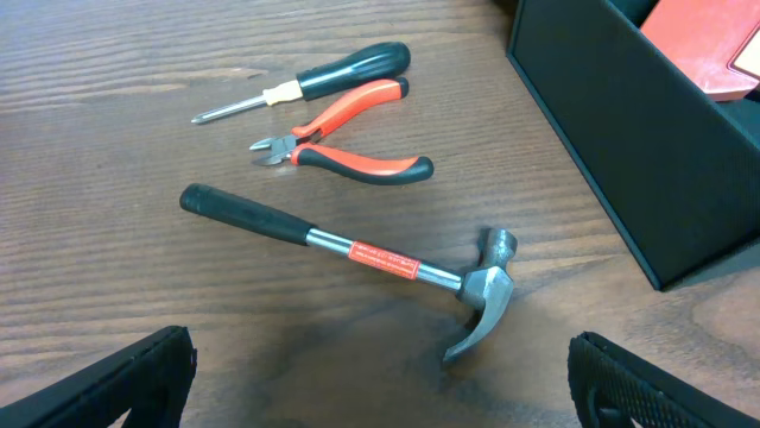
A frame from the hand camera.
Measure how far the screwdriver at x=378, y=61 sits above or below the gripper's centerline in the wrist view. up by 5.1 cm
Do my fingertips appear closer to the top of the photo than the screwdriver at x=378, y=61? no
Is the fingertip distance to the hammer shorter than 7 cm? no
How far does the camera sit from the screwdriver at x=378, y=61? 25.1 cm
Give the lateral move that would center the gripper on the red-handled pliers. left by 0.5 cm
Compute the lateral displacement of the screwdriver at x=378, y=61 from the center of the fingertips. left by 0.3 cm
